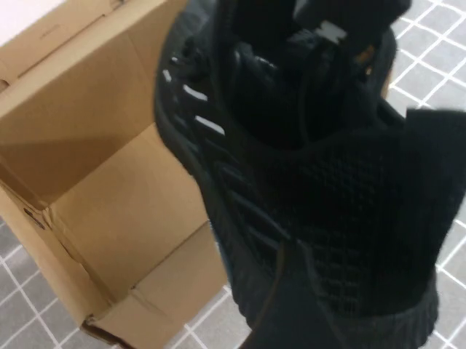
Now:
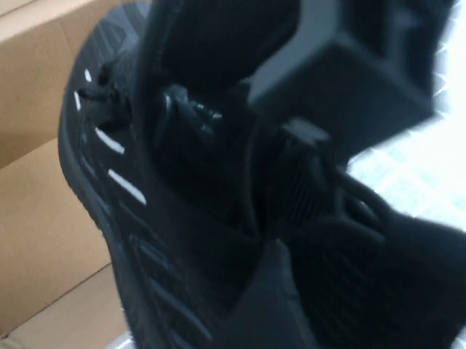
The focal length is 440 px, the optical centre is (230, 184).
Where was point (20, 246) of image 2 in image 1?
[121, 231]
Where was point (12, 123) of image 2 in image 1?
[99, 128]
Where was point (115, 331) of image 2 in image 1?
[211, 290]
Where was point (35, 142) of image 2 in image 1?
[118, 143]
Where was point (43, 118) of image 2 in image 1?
[122, 121]
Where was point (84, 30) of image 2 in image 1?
[147, 37]
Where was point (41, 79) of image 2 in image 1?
[118, 86]
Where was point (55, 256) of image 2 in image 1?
[151, 235]
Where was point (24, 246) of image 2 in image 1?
[124, 230]
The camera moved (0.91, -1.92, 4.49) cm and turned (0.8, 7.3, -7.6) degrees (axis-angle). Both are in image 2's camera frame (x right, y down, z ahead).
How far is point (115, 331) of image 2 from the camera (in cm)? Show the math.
Same point in image 1: (211, 290)
Lens distortion: small
Corrected for the turn = (211, 290) rotated by (-0.8, -7.3, 7.6) degrees = (140, 291)
Parallax in y = 291 - 331 = -40 px
Pixels from centre = 291 - 184 = 107 px
Depth = (focal length × move down - pixels from centre × move ahead) / parallax = (440 × (-1.92) - 107 × 4.49) / (-40) = (-844.8 - 480.43) / (-40) = -1325.23 / (-40) = 33.1 cm
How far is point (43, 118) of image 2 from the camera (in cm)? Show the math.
Same point in image 1: (122, 121)
Lens distortion: small
Corrected for the turn = (122, 121) rotated by (-0.8, -7.3, 7.6) degrees = (70, 107)
Parallax in x = 70 - 43 = 27 px
Pixels from centre = 70 - 230 = -160 px
Depth = (focal length × move right - pixels from centre × move ahead) / parallax = (440 × 0.91 - (-160) × 4.49) / 27 = (400.4 - (-718.4)) / 27 = 1118.8 / 27 = 41.4 cm
